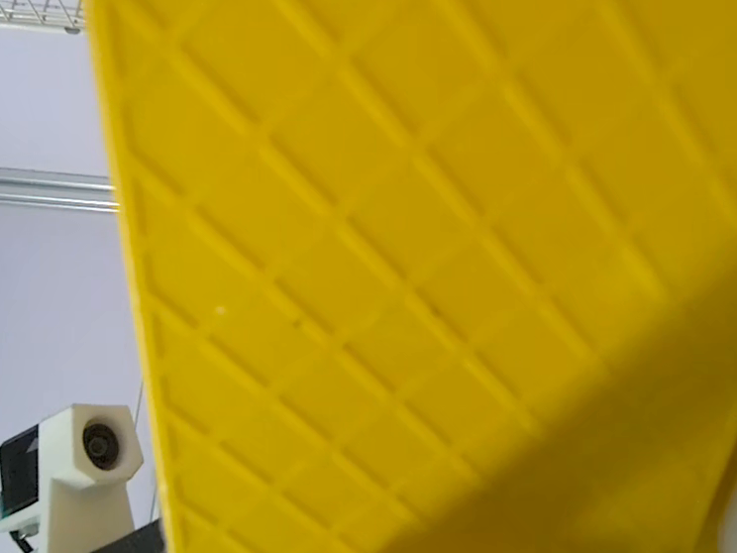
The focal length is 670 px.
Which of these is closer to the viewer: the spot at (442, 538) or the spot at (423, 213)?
The spot at (423, 213)
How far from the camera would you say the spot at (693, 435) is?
7.6 cm
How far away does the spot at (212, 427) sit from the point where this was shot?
7.4 cm
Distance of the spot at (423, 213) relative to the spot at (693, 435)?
4.3 cm
